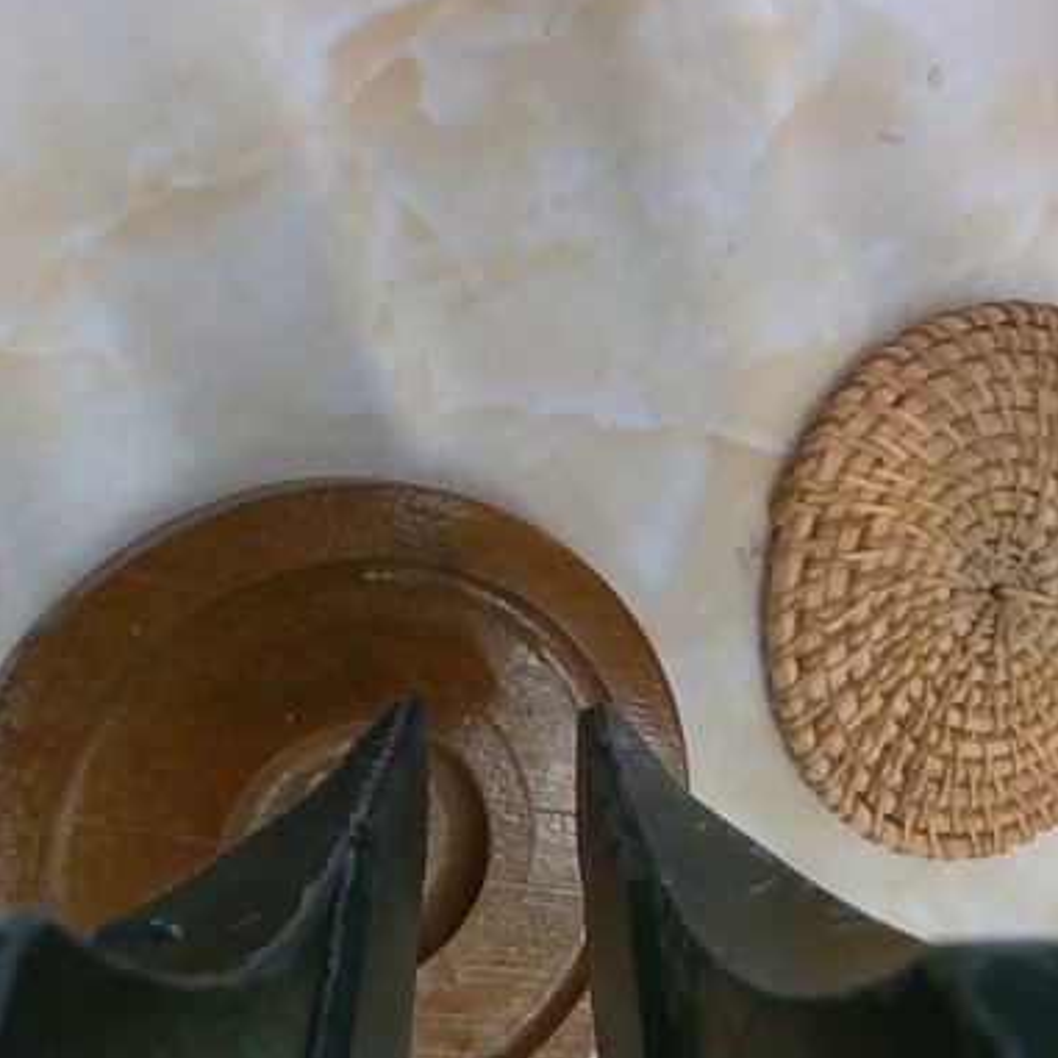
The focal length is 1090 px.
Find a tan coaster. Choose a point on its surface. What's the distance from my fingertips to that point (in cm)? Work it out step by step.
Where the fingertips would meet: pixel (504, 733), depth ≈ 14.9 cm
Tan coaster: pixel (978, 592), depth ≈ 20.2 cm
Forward = object depth - fingertip depth = 20.2 - 14.9 = 5.3 cm
Right of the fingertips ≈ 8.9 cm
Down from the fingertips ≈ -1.9 cm
Total distance = √(forward² + right² + down²) = √(5.3² + 8.9² + (-1.9)²) = 10.5 cm
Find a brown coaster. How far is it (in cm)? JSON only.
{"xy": [209, 673], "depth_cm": 14.6}
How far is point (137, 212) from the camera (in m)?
0.142
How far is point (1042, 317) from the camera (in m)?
0.198
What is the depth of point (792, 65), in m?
0.176
